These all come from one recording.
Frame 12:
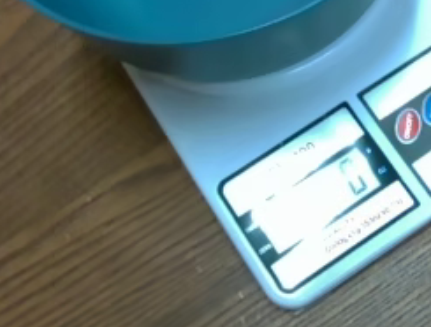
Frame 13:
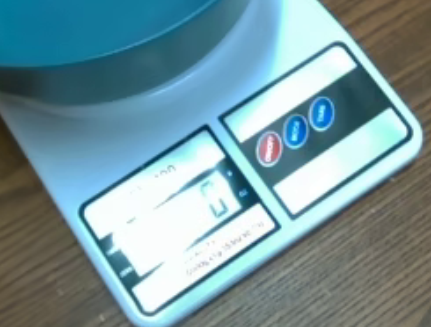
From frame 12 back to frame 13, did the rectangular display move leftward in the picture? Yes
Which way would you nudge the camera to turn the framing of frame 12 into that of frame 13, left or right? Right
